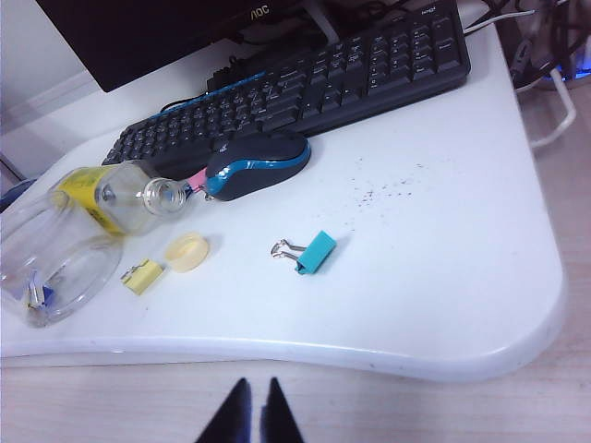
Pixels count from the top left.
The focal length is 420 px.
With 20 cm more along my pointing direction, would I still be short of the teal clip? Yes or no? no
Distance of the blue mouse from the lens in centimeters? 33.9 cm.
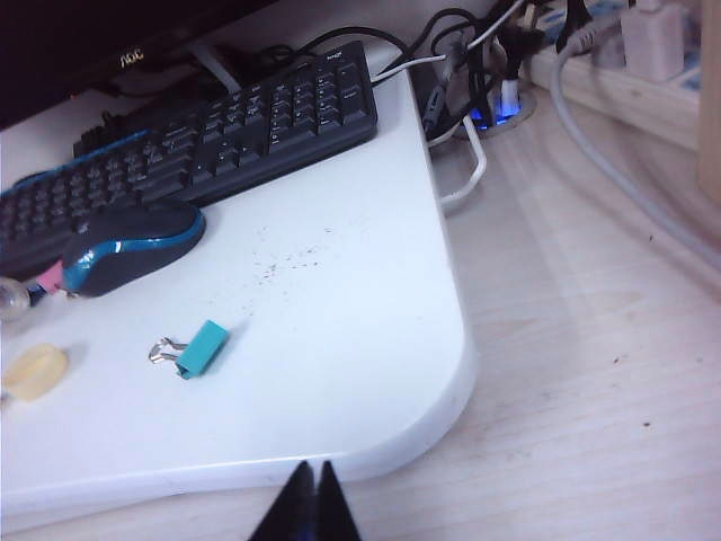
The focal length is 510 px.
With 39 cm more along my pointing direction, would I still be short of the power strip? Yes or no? no
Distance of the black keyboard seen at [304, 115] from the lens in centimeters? 37.6 cm.
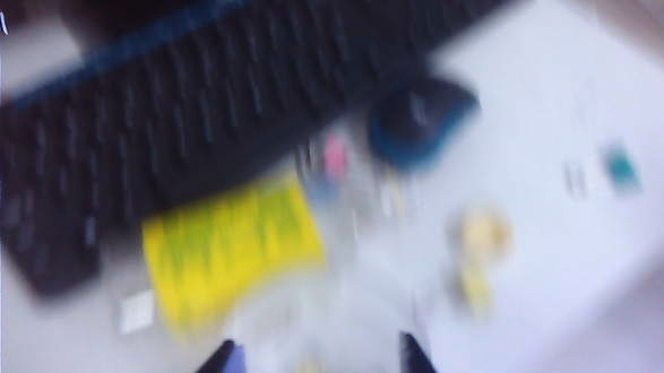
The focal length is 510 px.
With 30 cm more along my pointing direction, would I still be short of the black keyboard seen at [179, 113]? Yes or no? no
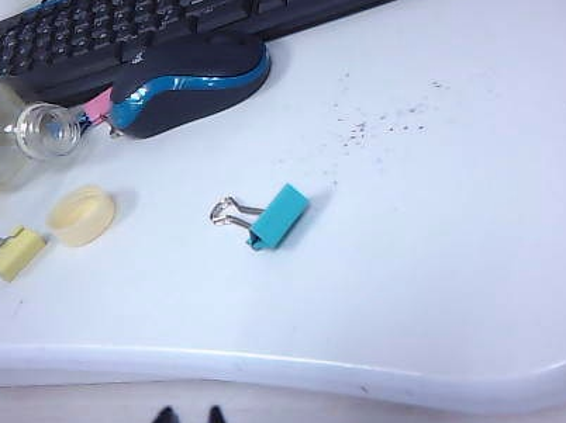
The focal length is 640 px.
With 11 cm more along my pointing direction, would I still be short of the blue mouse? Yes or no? yes
